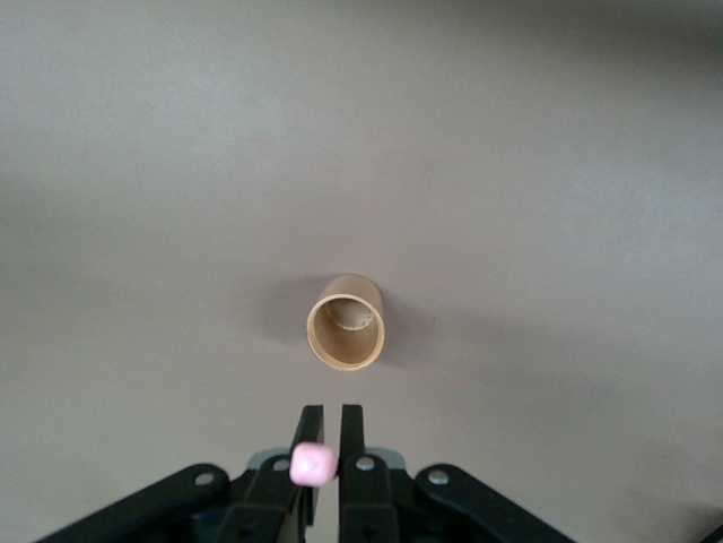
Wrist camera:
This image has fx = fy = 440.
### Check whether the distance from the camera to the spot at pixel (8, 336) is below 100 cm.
yes

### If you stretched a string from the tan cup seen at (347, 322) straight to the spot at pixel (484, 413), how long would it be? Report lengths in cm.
approx 22.4 cm

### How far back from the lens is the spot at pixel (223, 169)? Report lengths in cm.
Roughly 53.8 cm.

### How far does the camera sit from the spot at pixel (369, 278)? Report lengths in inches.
Looks like 22.0 in.

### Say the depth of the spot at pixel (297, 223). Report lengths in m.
I'd estimate 0.548 m.

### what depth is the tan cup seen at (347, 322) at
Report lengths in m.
I'd say 0.556 m.

